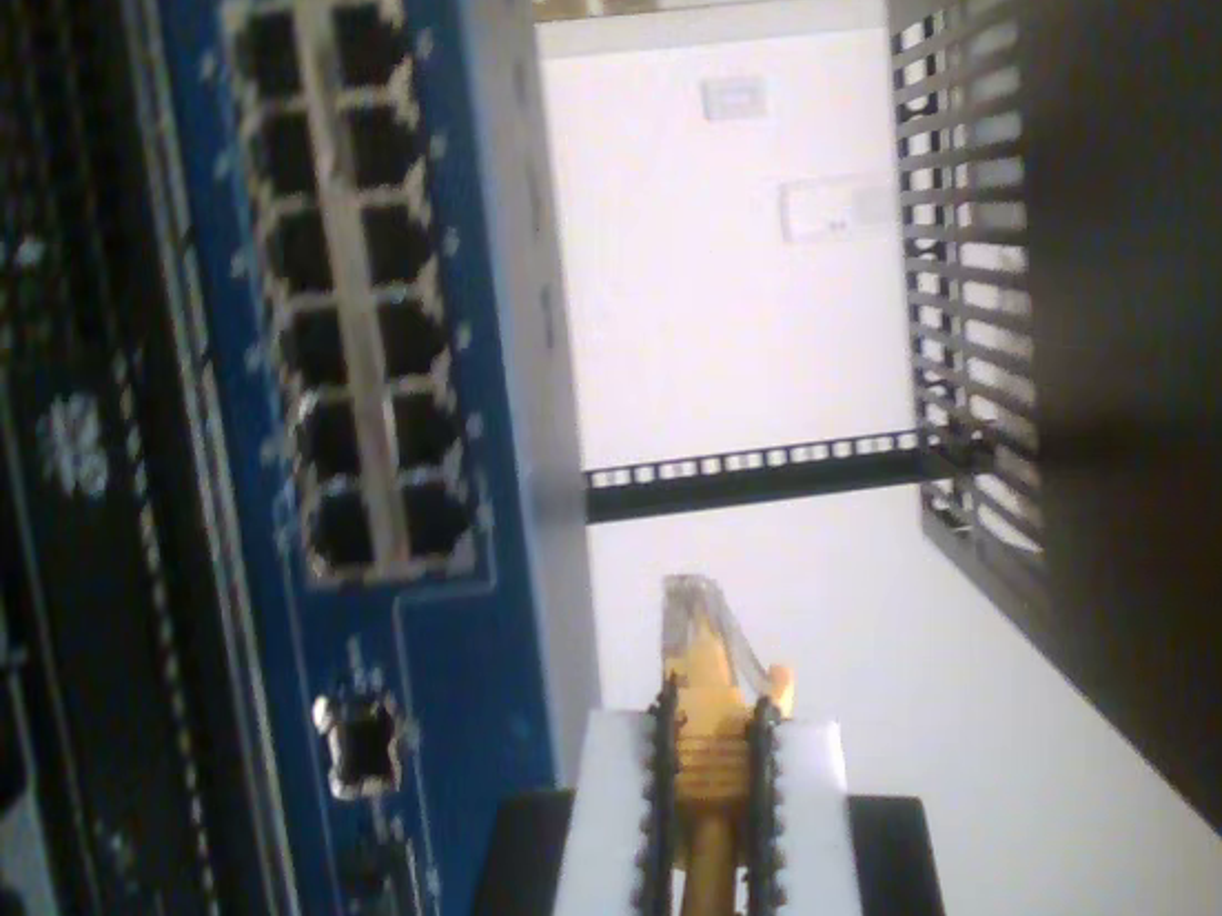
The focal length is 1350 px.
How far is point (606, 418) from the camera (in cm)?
359.2
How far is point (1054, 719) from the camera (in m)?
4.178
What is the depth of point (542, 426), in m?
0.260
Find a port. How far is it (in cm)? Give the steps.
Position in the image: (371, 49)
Endpoints: (364, 2), (377, 86)
Size in pixels = sqrt((377 - 364)^2 + (86 - 2)^2) = 85 px
True size: about 1.2 cm
Distance = focal length * true size / size in pixels = 1350 * 1.2 / 85 = 19.1 cm
